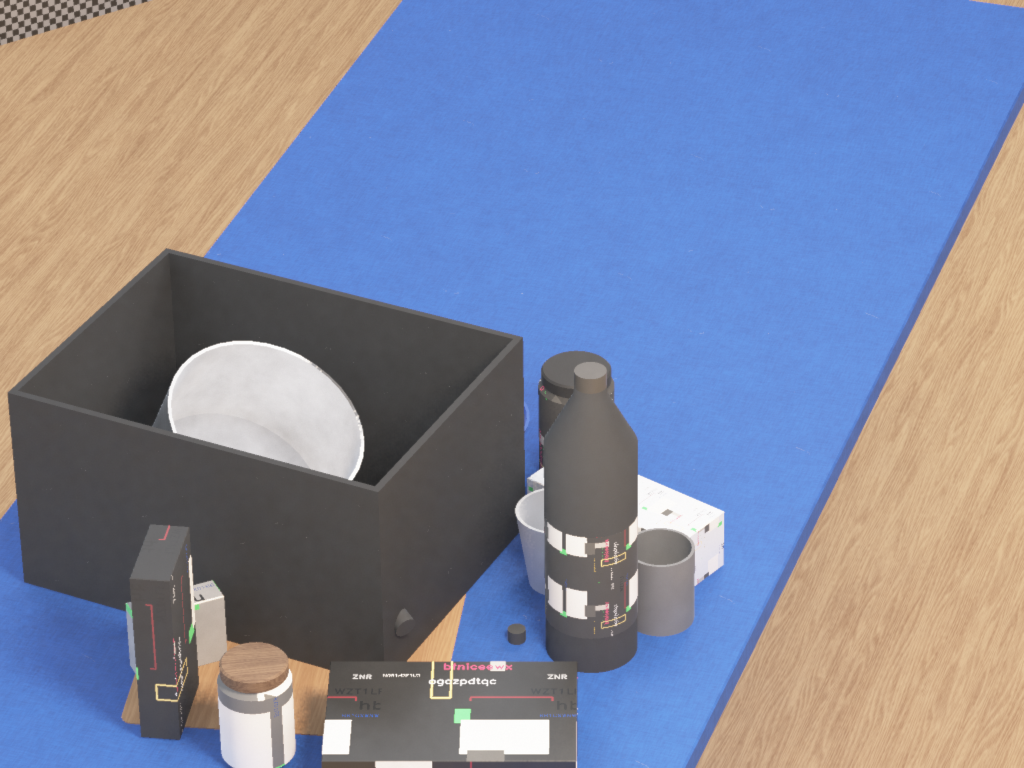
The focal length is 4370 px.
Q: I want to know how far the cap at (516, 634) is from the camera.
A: 4.17 meters.
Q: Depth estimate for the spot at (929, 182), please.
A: 4.92 meters.
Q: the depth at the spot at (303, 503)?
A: 4.06 meters.
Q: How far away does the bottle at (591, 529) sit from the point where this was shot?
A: 4.05 meters.
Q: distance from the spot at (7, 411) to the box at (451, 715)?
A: 2.43 meters.
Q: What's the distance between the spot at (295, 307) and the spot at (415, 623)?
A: 0.37 meters.
